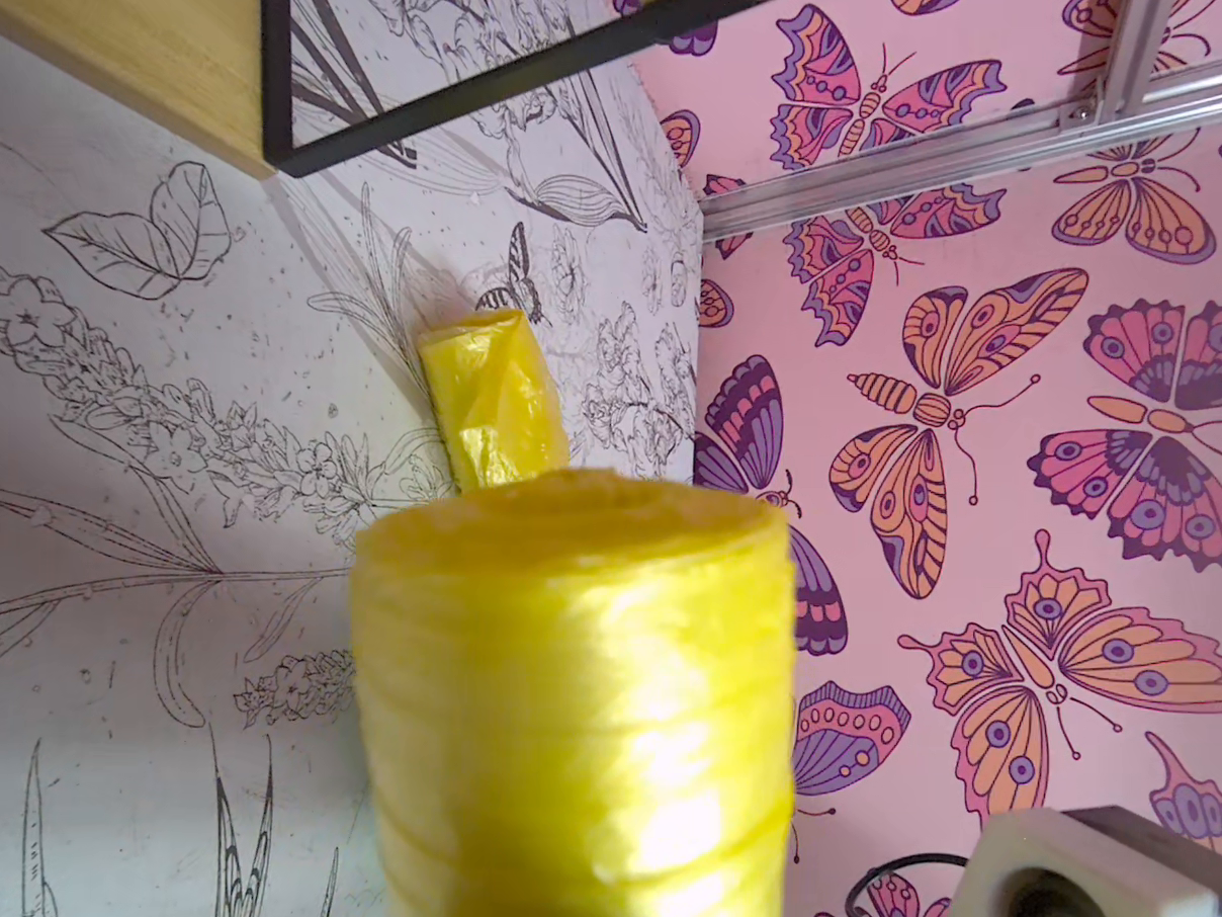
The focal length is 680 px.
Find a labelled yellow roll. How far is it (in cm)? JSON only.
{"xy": [492, 387], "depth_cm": 33.0}
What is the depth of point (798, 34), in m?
0.62
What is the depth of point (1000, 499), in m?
0.66
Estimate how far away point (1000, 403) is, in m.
0.67
